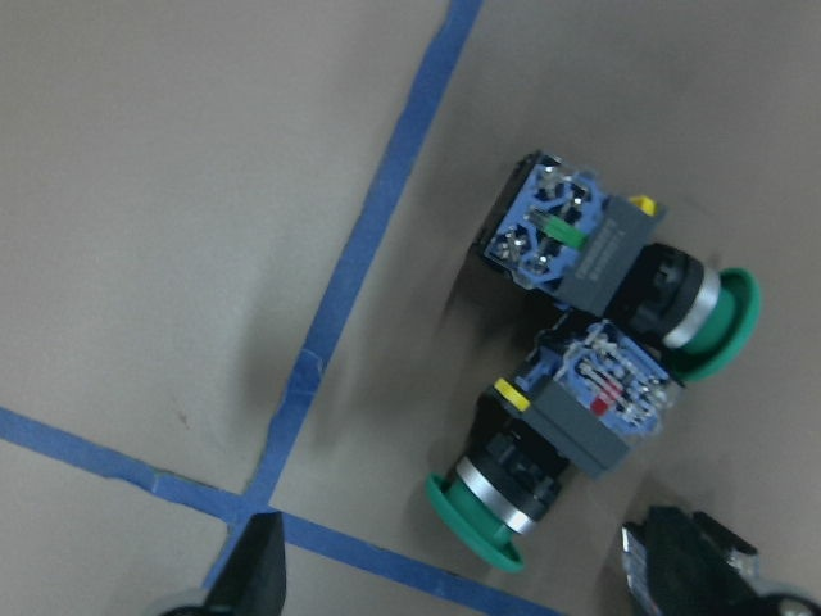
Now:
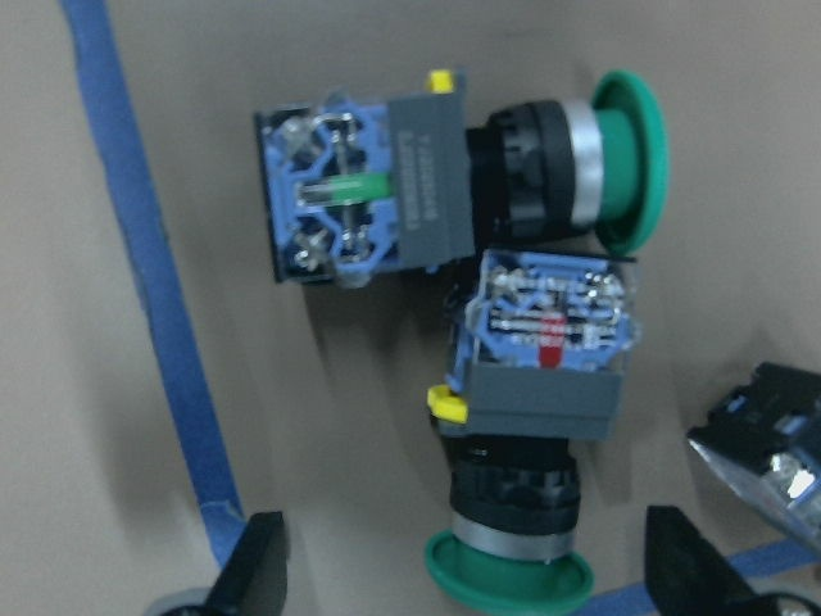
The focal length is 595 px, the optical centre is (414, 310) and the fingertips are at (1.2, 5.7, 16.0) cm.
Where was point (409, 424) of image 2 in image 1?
[464, 390]
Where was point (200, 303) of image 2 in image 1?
[399, 225]
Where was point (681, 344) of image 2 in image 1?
[660, 462]
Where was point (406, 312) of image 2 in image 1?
[513, 321]
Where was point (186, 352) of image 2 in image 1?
[368, 249]
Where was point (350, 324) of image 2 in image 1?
[476, 304]
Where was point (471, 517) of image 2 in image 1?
[480, 469]
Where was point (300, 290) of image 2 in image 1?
[463, 261]
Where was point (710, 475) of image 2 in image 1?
[618, 561]
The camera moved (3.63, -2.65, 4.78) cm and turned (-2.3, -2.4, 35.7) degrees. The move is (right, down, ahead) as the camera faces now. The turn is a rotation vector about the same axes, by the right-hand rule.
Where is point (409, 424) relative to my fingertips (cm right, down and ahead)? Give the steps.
In image 1: (464, 390)
Lens distortion: small
With the camera's turn undone = (464, 390) rotated by (2.3, 2.4, -35.7) degrees = (518, 316)
Parallax in x = 518 − 409 = 109 px
Pixels from centre = 518 − 414 = 104 px
Depth = (focal length × move right − pixels from centre × move ahead) / parallax = (595 × 3.63 − 104 × 4.78) / 109 = (2159.85 − 497.12) / 109 = 1662.73 / 109 = 15.3 cm
Right of the camera = (x − centre x) × depth / focal length = (409 − 414) × 15.3 / 595 = -0.1 cm
Down from the camera = (y − centre y) × depth / focal length = (424 − 310) × 15.3 / 595 = 2.9 cm
From the fingertips = (right, down, depth) − fingertips = (-0.1, 2.9, 15.3) − (1.2, 5.7, 16.0) = (-1.3, -2.8, -0.7) cm
Between the fingers? no
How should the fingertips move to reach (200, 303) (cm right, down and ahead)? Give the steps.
In image 1: (399, 225)
Lens distortion: small
With the camera's turn undone = (399, 225) rotated by (2.3, 2.4, -35.7) degrees = (368, 220)
Parallax in x = 368 − 200 = 168 px
Pixels from centre = 368 − 414 = -46 px
Depth = (focal length × move right − pixels from centre × move ahead) / parallax = (595 × 3.63 − (-46) × 4.78) / 168 = (2159.85 − (-219.88)) / 168 = 2379.73 / 168 = 14.2 cm
Right of the camera = (x − centre x) × depth / focal length = (200 − 414) × 14.2 / 595 = -5.1 cm
Down from the camera = (y − centre y) × depth / focal length = (303 − 310) × 14.2 / 595 = -0.2 cm
From the fingertips = (right, down, depth) − fingertips = (-5.1, -0.2, 14.2) − (1.2, 5.7, 16.0) = (-6.3, -5.9, -1.8) cm
Between the fingers? no
